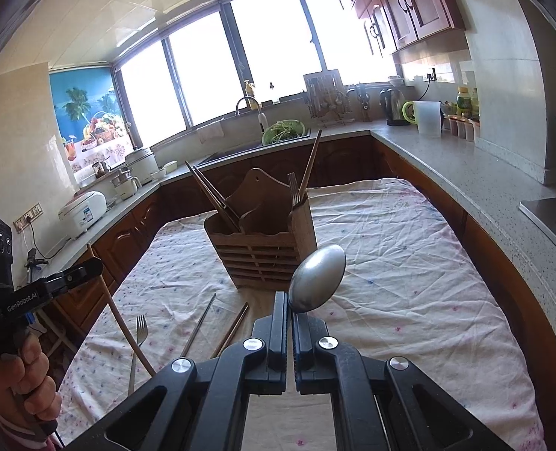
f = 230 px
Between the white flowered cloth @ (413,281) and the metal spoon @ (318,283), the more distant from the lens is the white flowered cloth.
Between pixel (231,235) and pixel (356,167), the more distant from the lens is pixel (356,167).
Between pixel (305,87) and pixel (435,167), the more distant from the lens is pixel (305,87).
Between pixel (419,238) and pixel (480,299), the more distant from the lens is pixel (419,238).
